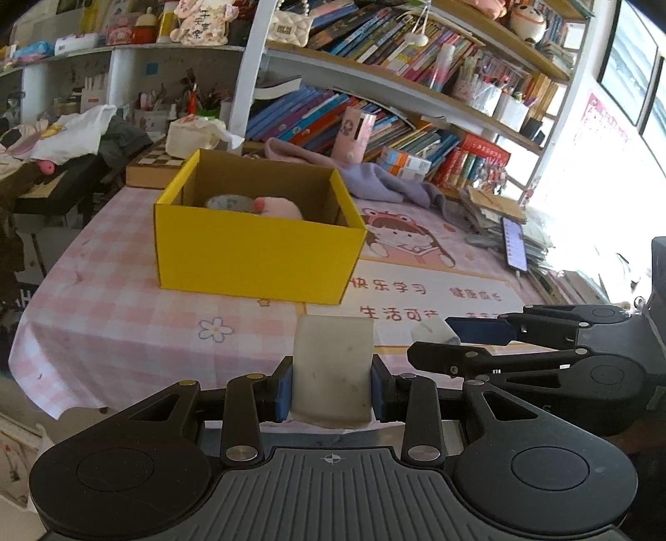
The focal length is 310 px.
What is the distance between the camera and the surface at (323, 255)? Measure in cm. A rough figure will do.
36 cm

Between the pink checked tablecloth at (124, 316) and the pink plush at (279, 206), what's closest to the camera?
the pink checked tablecloth

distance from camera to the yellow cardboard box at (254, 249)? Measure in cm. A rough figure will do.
33 cm

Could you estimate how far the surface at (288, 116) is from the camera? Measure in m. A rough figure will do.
0.75 m

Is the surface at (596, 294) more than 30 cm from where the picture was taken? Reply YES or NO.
YES

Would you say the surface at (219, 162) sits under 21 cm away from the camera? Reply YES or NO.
NO

